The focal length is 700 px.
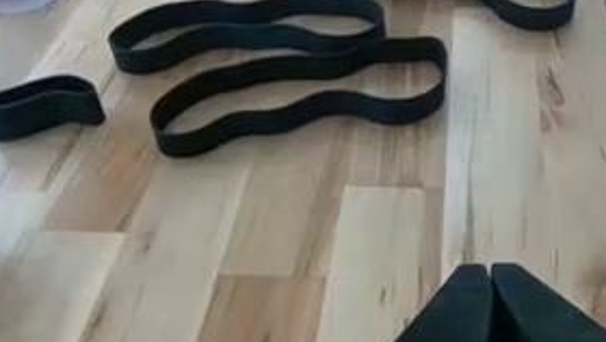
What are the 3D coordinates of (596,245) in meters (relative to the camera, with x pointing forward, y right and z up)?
(0.266, 0.117, -0.030)

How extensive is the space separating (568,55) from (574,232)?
0.403ft

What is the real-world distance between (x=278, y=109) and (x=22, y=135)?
123mm

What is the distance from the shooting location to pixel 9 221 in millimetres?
323

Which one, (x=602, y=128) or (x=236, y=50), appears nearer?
(x=602, y=128)

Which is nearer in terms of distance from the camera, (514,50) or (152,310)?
(152,310)

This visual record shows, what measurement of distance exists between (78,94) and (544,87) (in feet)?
0.736

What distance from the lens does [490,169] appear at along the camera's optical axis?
0.304 meters

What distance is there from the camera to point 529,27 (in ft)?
1.221

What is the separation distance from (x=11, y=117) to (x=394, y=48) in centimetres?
18.5

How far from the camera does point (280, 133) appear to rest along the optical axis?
0.340 meters

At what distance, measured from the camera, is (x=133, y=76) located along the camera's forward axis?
0.387 meters

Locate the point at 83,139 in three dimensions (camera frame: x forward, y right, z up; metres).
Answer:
(0.356, -0.101, 0.015)

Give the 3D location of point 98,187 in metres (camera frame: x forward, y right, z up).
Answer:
(0.331, -0.088, -0.007)

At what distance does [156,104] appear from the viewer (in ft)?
1.125

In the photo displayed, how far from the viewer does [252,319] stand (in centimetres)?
26.9

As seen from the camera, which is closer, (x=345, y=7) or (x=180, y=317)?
(x=180, y=317)

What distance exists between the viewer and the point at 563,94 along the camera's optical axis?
1.090 feet

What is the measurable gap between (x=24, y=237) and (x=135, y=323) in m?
0.072

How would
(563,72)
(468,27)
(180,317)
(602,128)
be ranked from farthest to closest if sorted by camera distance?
(468,27) > (563,72) > (602,128) > (180,317)

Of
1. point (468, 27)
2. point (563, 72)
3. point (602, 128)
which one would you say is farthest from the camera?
point (468, 27)

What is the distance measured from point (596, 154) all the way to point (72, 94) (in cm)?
24.5

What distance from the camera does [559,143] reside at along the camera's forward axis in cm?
30.8
